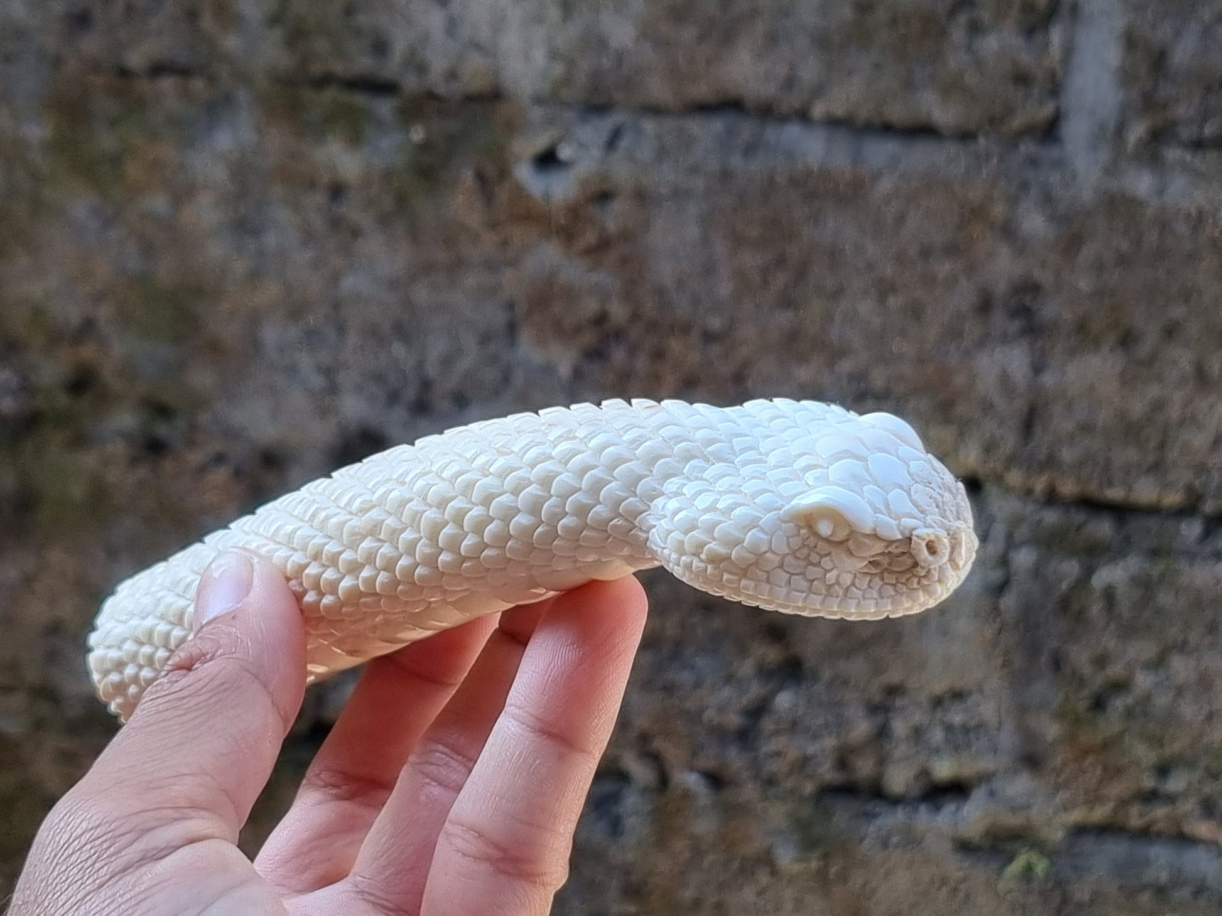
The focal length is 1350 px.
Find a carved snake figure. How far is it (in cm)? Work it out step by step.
Location: (578, 528)
Edge pixels: (102, 607), (957, 485)
Size in pixels = √((957 - 102)² + (607 - 485)²) = 864 px
Real size ≈ 14.5 cm
Depth = focal length × real size / size in pixels = 1350 × 14.5 / 864 = 22.7 cm
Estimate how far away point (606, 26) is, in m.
0.31
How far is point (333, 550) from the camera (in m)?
0.24
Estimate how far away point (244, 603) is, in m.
0.24
